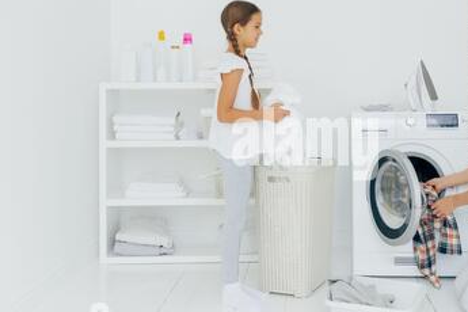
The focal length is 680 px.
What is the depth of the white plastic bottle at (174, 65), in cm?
344.9
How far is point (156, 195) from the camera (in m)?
3.375
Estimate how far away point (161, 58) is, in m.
3.591
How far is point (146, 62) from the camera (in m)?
3.449
